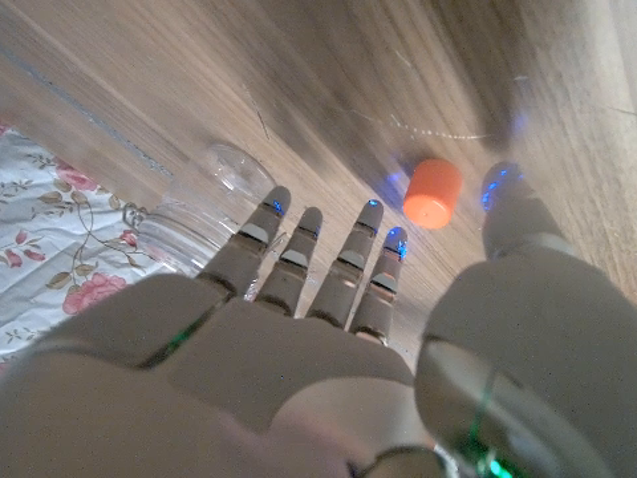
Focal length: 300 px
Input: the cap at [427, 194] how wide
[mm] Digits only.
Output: 25
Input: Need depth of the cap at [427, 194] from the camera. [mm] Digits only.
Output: 146
